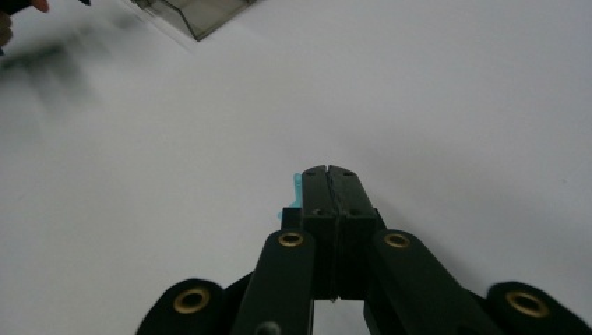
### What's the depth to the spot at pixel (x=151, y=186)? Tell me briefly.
The distance between the lens and the spot at pixel (x=151, y=186) is 19.1 centimeters.

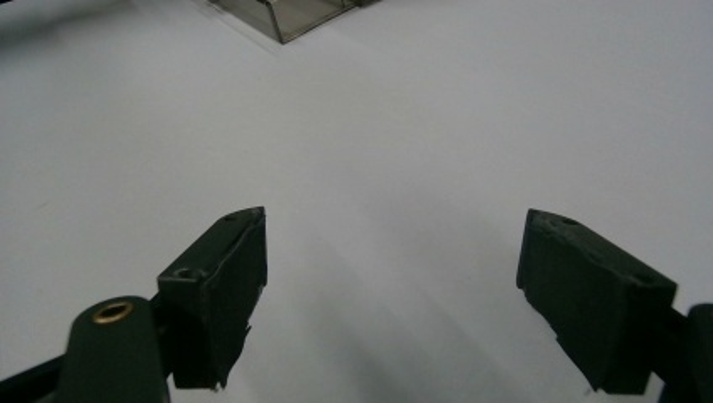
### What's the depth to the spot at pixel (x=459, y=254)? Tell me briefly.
The distance between the lens and the spot at pixel (x=459, y=254) is 14.6 centimeters.

